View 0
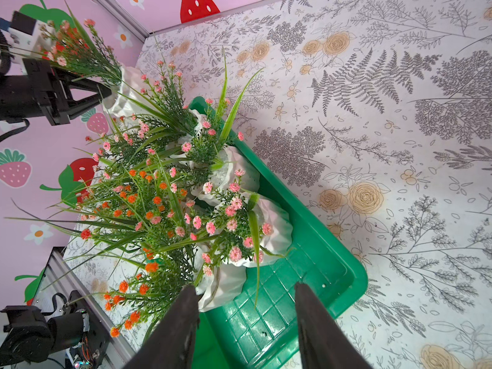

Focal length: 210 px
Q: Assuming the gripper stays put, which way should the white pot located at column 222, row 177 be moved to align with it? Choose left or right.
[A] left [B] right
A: B
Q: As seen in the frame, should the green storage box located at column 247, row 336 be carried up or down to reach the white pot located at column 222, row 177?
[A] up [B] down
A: A
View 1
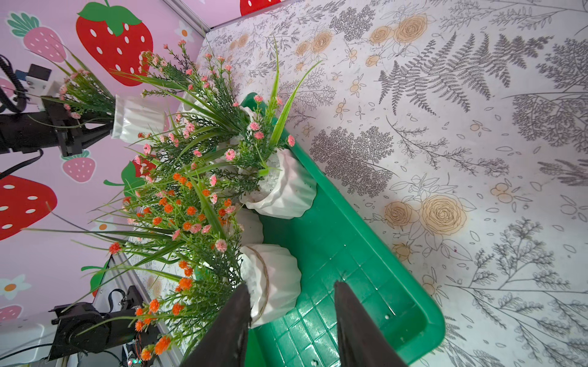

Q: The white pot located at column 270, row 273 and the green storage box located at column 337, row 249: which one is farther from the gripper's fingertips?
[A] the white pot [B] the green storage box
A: B
